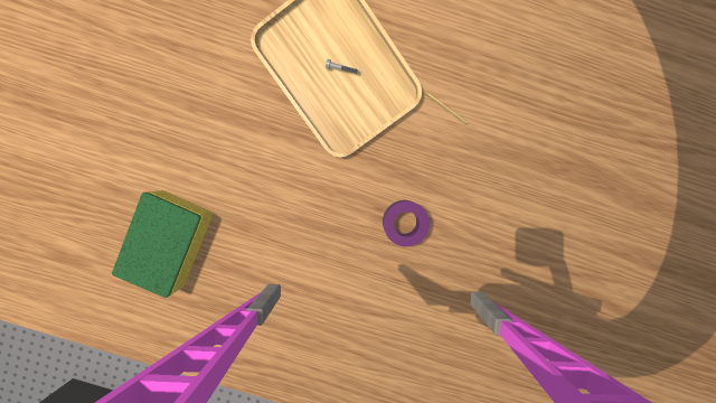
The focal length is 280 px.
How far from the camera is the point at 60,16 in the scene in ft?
1.142

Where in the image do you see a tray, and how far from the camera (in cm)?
[335, 92], 35.4 cm

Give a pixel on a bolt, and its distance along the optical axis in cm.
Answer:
(340, 67), 34.3 cm

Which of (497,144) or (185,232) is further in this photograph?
(497,144)

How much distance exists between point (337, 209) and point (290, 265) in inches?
3.90

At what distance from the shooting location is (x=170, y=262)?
0.344m

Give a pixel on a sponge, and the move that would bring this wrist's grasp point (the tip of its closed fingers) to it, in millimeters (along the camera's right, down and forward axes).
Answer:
[161, 243], offset (-247, -1, 183)

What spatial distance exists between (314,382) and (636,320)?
45.0 centimetres

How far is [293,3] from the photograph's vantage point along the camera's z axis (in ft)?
1.110

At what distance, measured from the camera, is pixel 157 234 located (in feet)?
1.116

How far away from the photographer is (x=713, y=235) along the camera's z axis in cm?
37.4

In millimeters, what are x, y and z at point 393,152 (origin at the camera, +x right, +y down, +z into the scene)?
(45, -63, 364)

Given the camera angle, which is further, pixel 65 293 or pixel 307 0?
pixel 65 293

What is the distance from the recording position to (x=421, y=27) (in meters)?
0.348

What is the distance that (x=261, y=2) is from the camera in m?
0.346

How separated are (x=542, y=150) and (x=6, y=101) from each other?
2.250ft

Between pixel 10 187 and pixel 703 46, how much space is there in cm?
89.9

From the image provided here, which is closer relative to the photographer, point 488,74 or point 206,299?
point 488,74

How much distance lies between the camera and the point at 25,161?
0.366 meters

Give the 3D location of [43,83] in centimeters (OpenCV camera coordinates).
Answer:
(-39.7, -14.9, 35.6)
